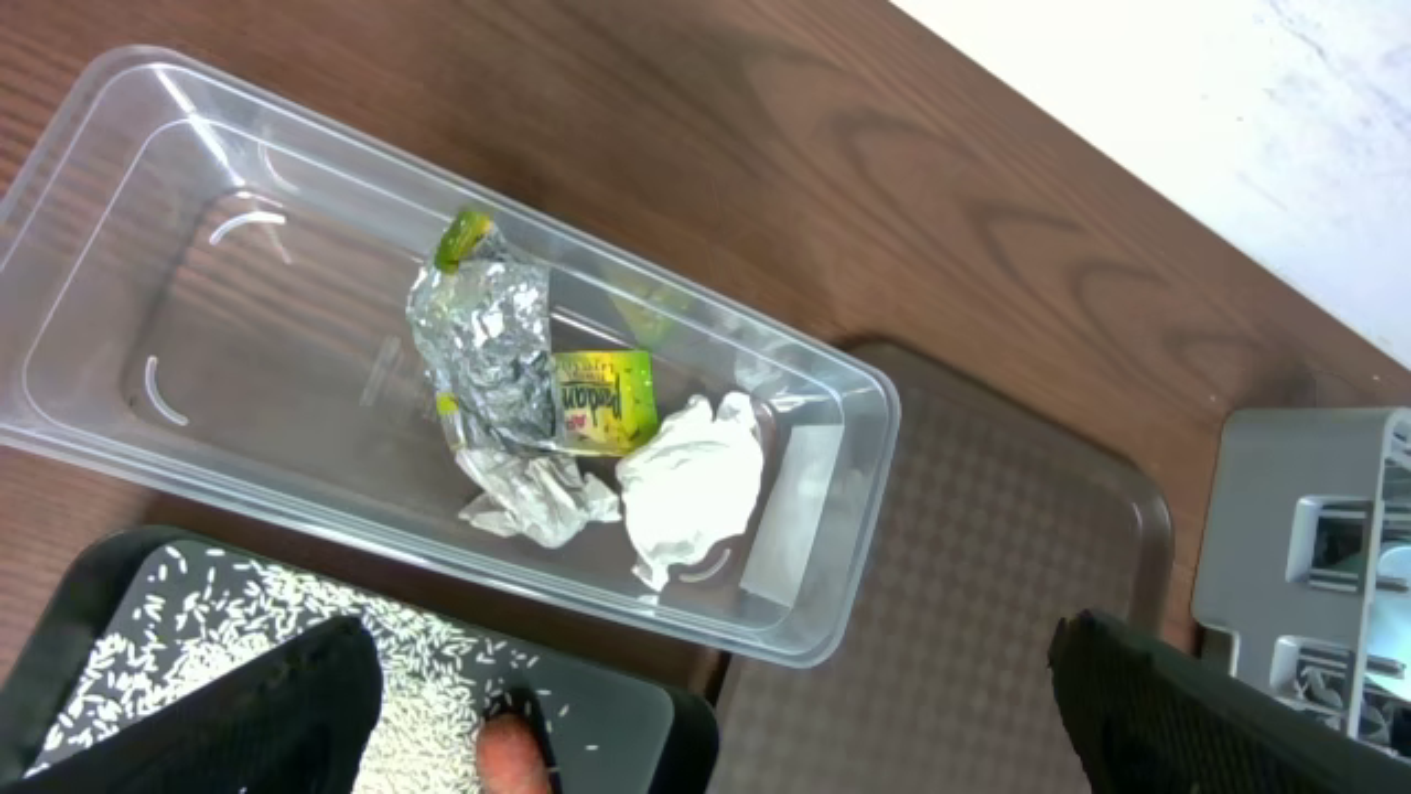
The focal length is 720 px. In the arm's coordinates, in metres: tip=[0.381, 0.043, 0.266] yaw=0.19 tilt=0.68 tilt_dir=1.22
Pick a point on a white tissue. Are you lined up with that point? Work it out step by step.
White tissue: at (688, 477)
Spot straight below the gripper: (492, 530)
Gap right in the image ≈ 0.090 m
Gap up in the image ≈ 0.025 m
Image right, in the arm's axes = (cos(yaw), sin(yaw)) = (cos(0.19), sin(0.19)) = (0.982, 0.189)
Image up, in the arm's axes = (-sin(yaw), cos(yaw)) = (-0.189, 0.982)
Move = gap right * image right + gap up * image up = 0.090 * (0.982, 0.189) + 0.025 * (-0.189, 0.982) = (0.084, 0.042) m
Goal = tip + move = (0.381, 0.043) + (0.084, 0.042) = (0.465, 0.085) m
Length of the move = sqrt(0.084^2 + 0.042^2) = 0.094 m
Lined up (within 0.02 m)? 0.094 >= 0.02, so no
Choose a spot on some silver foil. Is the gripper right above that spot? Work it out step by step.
Silver foil: at (477, 307)
Spot straight below the gripper: (492, 530)
Gap right in the image ≈ -0.016 m
Gap up in the image ≈ 0.089 m
Image right, in the arm's axes = (cos(yaw), sin(yaw)) = (cos(0.19), sin(0.19)) = (0.982, 0.189)
Image up, in the arm's axes = (-sin(yaw), cos(yaw)) = (-0.189, 0.982)
Move = gap right * image right + gap up * image up = -0.016 * (0.982, 0.189) + 0.089 * (-0.189, 0.982) = (-0.033, 0.084) m
Goal = tip + move = (0.381, 0.043) + (-0.033, 0.084) = (0.348, 0.127) m
Length of the move = sqrt((-0.033)^2 + 0.084^2) = 0.090 m
Lined up (within 0.02 m)? 0.090 >= 0.02, so no
